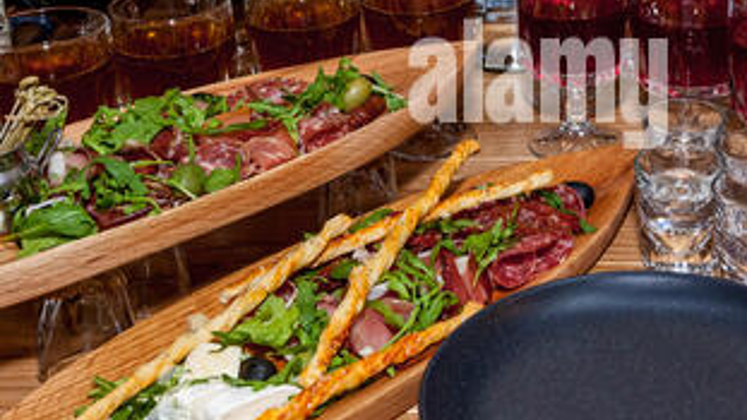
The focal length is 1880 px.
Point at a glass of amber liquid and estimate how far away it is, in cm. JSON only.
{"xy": [171, 39], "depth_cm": 116.1}
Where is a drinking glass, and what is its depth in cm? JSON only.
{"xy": [414, 18], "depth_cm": 119.7}
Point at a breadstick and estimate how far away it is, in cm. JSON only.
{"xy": [207, 330], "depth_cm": 91.6}
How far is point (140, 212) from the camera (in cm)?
98.5
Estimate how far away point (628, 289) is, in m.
0.928
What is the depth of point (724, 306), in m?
0.916
